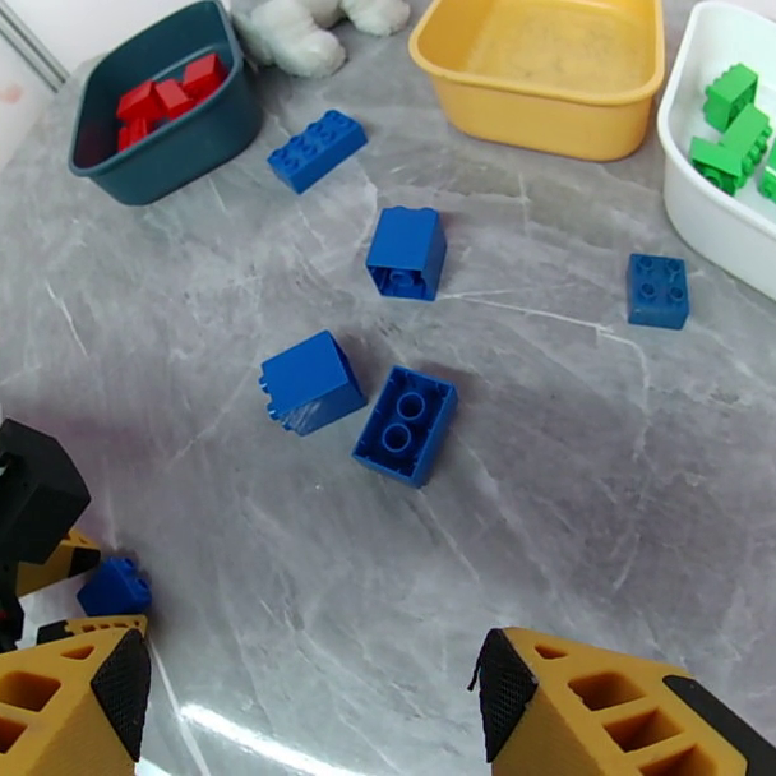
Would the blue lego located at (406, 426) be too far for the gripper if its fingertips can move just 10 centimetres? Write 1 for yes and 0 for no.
1
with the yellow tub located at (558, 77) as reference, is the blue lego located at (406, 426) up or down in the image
down
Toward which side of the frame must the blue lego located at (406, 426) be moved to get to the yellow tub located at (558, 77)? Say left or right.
right
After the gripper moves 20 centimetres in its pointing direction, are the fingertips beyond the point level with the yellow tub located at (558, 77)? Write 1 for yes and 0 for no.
0
